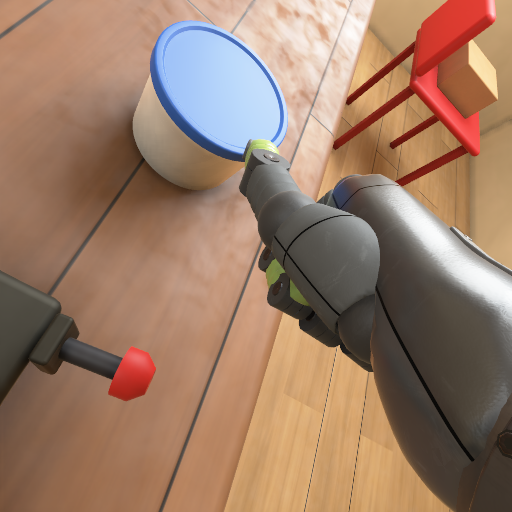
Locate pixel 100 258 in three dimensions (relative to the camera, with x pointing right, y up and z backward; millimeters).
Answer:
(-104, -2, -250)

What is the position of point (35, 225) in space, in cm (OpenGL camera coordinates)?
(-13.7, 1.9, -23.3)

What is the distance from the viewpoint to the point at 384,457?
134.2 centimetres

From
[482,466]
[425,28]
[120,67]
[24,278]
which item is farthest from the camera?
[425,28]

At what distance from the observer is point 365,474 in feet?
4.164

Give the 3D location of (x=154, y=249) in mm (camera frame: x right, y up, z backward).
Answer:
(-74, 5, -274)

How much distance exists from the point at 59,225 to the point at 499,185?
2691 mm

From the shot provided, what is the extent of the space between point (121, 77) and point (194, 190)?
10.8cm

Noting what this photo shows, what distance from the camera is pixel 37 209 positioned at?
237mm

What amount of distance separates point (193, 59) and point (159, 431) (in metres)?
0.247

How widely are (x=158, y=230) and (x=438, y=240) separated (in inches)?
8.69

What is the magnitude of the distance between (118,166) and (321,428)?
1.180 m

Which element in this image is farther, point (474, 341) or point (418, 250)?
point (418, 250)

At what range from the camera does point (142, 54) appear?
0.323m

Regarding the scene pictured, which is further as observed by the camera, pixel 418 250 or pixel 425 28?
pixel 425 28

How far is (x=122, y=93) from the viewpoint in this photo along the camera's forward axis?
299 mm

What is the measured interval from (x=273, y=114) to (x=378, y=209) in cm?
20.1

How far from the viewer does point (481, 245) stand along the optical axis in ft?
7.197

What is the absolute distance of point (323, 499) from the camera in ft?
3.762

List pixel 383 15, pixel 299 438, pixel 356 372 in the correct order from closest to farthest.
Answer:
pixel 299 438
pixel 356 372
pixel 383 15

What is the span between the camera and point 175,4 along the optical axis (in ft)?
1.199

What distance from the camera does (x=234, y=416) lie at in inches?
10.61

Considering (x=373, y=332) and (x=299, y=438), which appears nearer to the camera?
(x=373, y=332)
